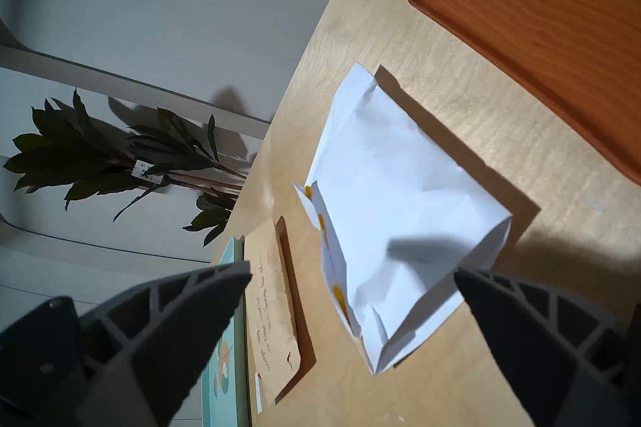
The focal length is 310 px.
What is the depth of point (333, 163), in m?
0.211
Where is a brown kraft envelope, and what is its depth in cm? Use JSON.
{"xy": [269, 307], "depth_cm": 28.2}
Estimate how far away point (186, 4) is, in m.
1.224
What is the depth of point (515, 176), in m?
0.132
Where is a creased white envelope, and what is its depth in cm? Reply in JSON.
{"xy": [397, 212], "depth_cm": 14.6}
